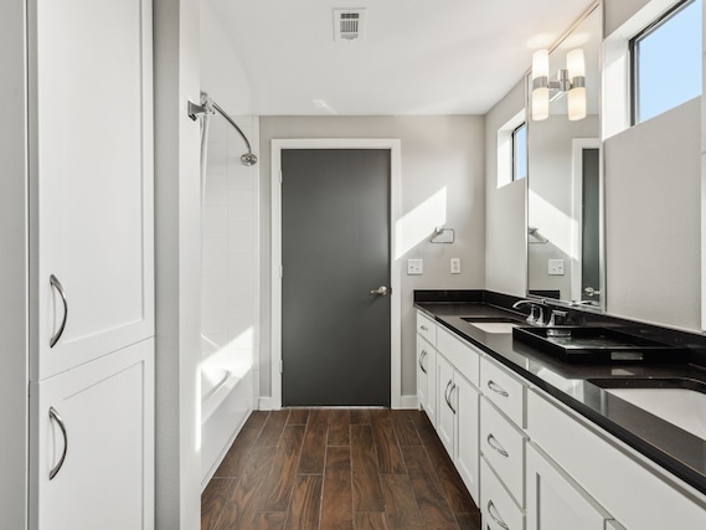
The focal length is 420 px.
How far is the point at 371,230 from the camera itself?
343 cm

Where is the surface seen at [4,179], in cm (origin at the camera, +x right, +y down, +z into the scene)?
(-68, -17, 79)

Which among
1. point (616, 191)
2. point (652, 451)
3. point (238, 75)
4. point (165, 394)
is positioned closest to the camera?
point (652, 451)

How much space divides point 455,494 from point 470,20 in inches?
93.4

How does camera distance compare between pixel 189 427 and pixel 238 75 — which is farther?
pixel 238 75

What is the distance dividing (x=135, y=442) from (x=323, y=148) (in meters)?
2.69

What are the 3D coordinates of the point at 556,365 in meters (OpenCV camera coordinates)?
(0.66, 0.33, 1.40)

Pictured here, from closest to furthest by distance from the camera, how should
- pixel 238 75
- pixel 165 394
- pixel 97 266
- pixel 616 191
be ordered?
1. pixel 97 266
2. pixel 165 394
3. pixel 616 191
4. pixel 238 75

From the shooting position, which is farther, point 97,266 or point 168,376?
point 168,376

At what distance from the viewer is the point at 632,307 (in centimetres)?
174

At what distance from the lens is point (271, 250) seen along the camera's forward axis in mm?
3391

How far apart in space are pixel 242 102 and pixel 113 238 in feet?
7.24

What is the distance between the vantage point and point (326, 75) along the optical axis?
8.73 ft

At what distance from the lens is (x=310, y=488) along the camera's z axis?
2214 millimetres

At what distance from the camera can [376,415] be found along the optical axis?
329cm

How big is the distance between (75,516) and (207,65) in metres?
2.09

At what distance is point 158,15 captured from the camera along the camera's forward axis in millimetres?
1287

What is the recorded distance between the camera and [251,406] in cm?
331

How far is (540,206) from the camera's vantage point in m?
2.50

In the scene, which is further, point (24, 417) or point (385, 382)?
point (385, 382)

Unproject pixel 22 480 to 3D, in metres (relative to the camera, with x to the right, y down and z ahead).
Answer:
(-0.65, 0.43, 0.81)

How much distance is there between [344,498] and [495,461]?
2.80ft

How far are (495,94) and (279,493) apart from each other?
2.90 metres
